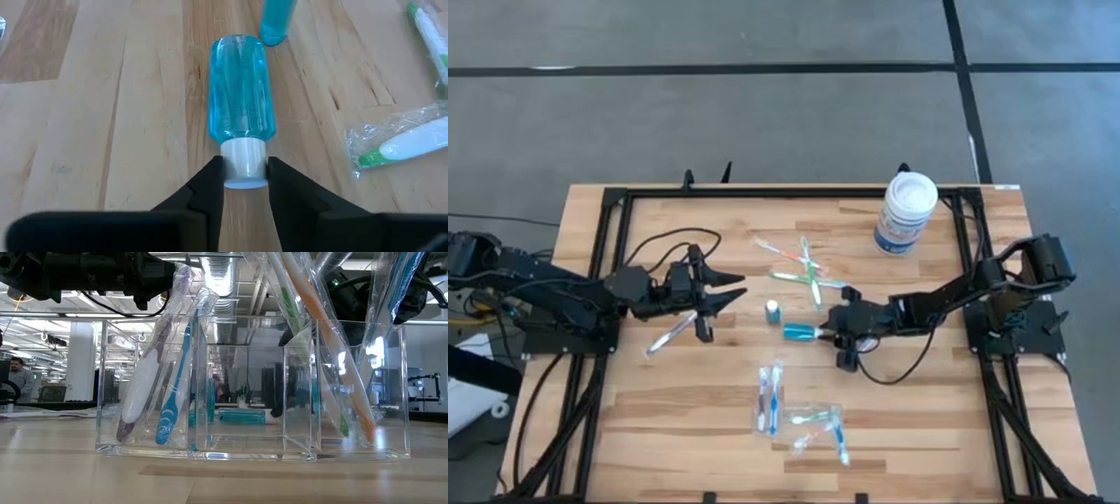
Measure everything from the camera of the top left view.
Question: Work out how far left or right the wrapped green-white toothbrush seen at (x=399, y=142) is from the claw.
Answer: right: 8.0 centimeters

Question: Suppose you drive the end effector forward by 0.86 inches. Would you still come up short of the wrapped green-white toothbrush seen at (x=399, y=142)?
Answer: no

